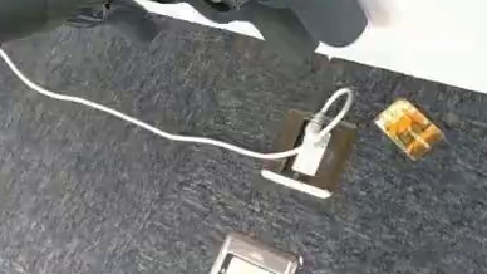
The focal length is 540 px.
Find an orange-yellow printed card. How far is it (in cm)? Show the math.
Pixel: (408, 127)
Edges: (388, 107), (429, 148)
Apparent size = √((429 - 388)² + (148 - 107)²) = 58 px
Actual size ≈ 6.8 cm
Depth = focal length · actual size / apparent size = 540 · 6.8 / 58 = 63.3 cm
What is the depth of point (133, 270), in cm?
69.3
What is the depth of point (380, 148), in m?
0.617
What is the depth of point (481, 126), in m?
0.578
